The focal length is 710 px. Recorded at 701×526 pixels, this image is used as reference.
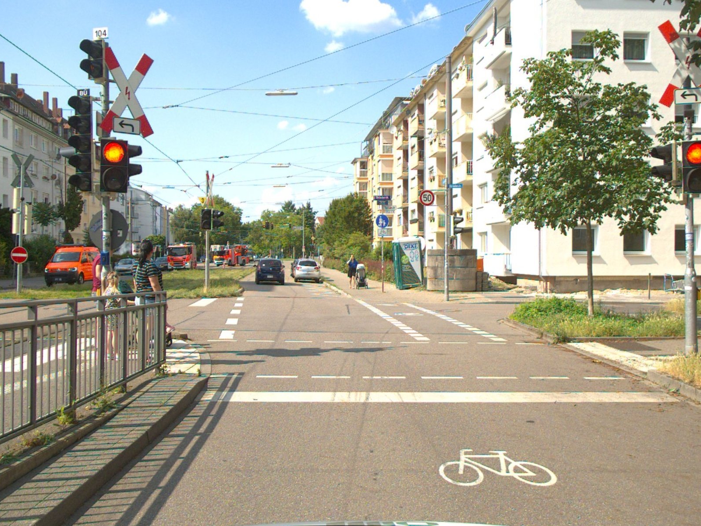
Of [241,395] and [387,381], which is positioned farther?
[387,381]

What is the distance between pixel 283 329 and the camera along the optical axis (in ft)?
48.9

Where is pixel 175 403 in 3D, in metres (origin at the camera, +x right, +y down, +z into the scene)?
(-1.68, 1.29, 6.77)

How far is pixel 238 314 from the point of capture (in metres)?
18.9

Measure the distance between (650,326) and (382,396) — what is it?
25.5ft

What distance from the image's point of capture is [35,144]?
7165 centimetres

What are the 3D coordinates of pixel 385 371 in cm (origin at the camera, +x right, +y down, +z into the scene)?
(46, 136, 931)

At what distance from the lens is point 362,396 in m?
7.69

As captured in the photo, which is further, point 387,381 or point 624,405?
point 387,381

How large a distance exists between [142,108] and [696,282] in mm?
29235

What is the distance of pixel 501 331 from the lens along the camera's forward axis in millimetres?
14869

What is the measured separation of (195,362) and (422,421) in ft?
14.7

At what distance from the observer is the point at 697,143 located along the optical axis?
32421 millimetres

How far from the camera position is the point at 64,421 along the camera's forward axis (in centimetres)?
535

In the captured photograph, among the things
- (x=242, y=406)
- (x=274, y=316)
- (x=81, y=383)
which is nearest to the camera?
(x=81, y=383)

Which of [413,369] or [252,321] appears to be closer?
[413,369]

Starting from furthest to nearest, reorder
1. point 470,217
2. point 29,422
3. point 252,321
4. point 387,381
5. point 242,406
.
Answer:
point 470,217 → point 252,321 → point 387,381 → point 242,406 → point 29,422

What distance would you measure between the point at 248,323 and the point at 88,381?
1021 centimetres

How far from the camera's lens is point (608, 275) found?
32338mm

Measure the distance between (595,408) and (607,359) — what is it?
12.0 ft

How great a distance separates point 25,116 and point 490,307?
6232 cm

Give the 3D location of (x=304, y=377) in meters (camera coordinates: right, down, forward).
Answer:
(-0.57, 1.37, 8.84)

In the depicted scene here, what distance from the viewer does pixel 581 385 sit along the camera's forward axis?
834cm
